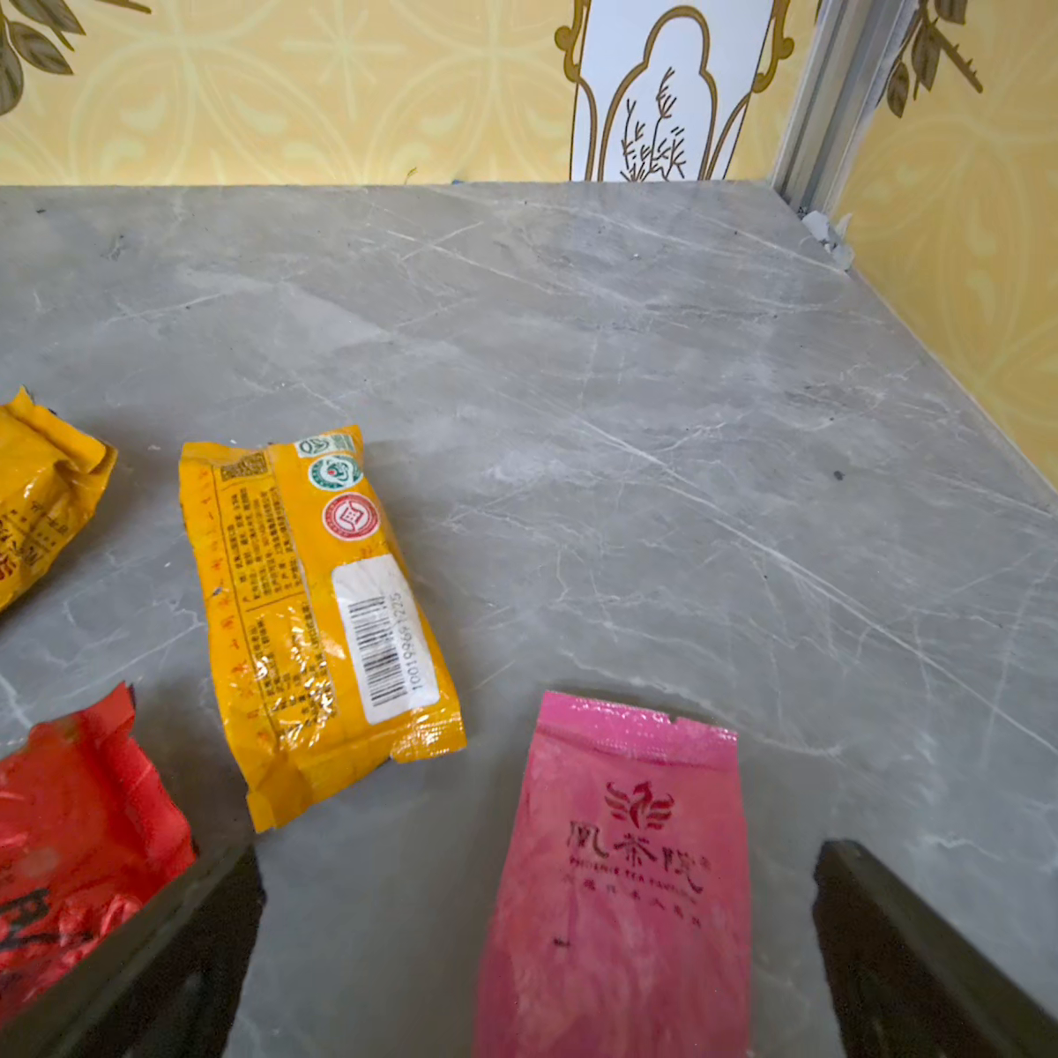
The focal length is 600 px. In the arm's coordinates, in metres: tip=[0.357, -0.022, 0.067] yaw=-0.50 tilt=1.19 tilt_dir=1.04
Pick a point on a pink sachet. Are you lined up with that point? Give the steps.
Pink sachet: pixel (616, 869)
Spot straight below the gripper: (518, 918)
Offset right in the image ≈ 0.021 m
Offset up in the image ≈ 0.009 m
Image right, in the arm's axes = (cos(yaw), sin(yaw)) = (cos(-0.50), sin(-0.50)) = (0.878, -0.479)
Image up, in the arm's axes = (-sin(yaw), cos(yaw)) = (0.479, 0.878)
Move = offset right * image right + offset up * image up = 0.021 * (0.878, -0.479) + 0.009 * (0.479, 0.878) = (0.023, -0.002) m
Target = tip + move = (0.357, -0.022) + (0.023, -0.002) = (0.380, -0.024) m
Length of the move = sqrt(0.023^2 + (-0.002)^2) = 0.023 m
Lined up (within 0.02 m)? 0.023 >= 0.02, so no
